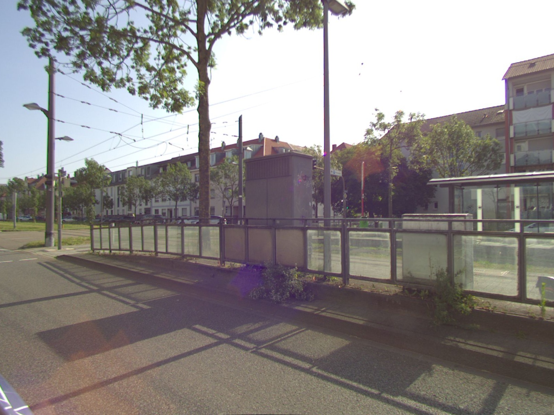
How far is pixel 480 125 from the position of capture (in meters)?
39.5

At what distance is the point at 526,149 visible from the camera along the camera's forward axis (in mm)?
33587

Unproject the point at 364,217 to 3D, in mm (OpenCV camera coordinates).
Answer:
(1226, 138, 4895)

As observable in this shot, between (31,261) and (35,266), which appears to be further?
(31,261)

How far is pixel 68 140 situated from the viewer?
16051 millimetres

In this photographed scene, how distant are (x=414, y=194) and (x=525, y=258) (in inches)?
1458

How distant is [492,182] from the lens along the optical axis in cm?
1451

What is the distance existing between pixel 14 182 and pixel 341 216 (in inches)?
3245

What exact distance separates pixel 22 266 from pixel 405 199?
3716 cm

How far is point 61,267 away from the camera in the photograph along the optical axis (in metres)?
9.46

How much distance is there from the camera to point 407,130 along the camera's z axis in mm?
18195

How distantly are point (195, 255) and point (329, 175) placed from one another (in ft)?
12.0

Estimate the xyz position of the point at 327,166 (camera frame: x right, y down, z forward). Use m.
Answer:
(0.80, -0.64, 5.50)

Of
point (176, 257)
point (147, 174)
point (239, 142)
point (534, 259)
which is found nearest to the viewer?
point (534, 259)

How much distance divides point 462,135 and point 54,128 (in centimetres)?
2578

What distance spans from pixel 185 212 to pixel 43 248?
164 ft

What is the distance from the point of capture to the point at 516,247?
377 centimetres

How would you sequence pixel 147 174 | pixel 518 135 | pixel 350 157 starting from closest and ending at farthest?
pixel 518 135 → pixel 350 157 → pixel 147 174

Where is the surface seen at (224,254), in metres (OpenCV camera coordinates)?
(-1.30, 1.13, 8.51)

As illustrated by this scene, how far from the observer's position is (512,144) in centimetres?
3336

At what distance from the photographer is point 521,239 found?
371 cm

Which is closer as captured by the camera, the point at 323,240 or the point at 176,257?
the point at 323,240
